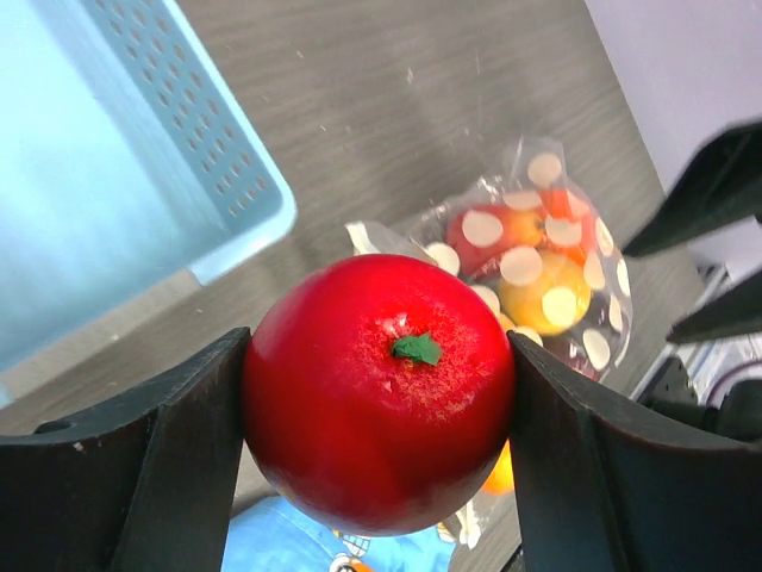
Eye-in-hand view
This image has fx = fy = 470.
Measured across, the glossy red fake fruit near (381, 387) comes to 6.7 cm.
